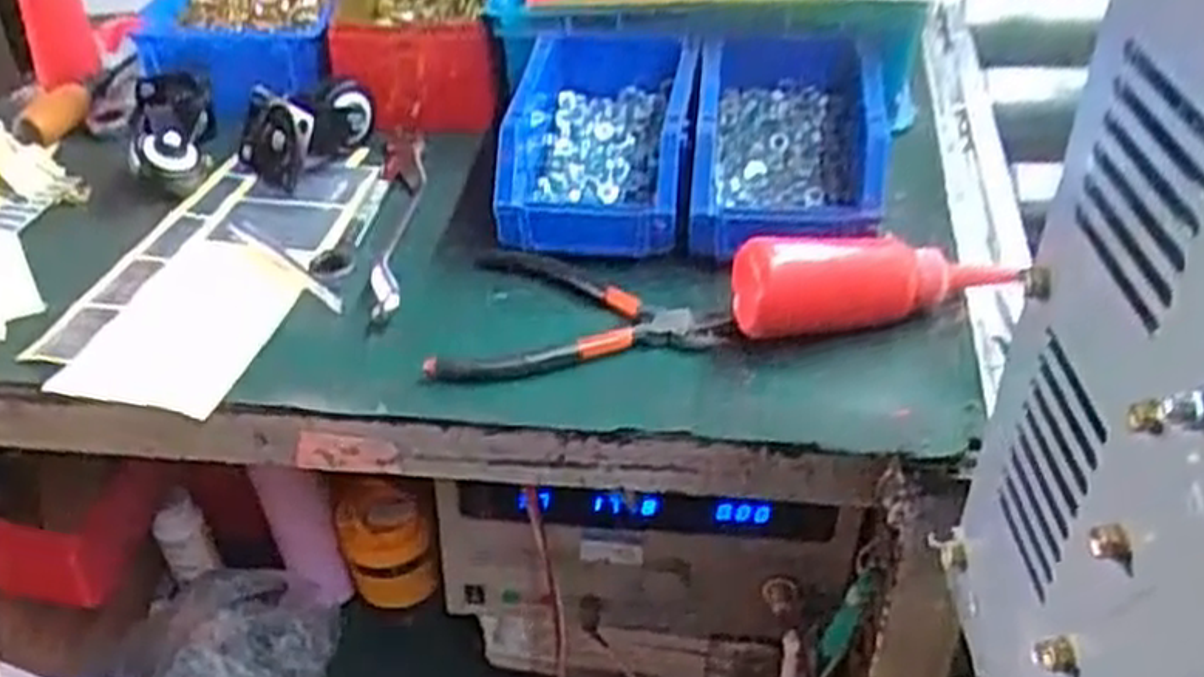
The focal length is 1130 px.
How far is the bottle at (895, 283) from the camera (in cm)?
56.8
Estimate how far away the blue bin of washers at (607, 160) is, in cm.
66.0
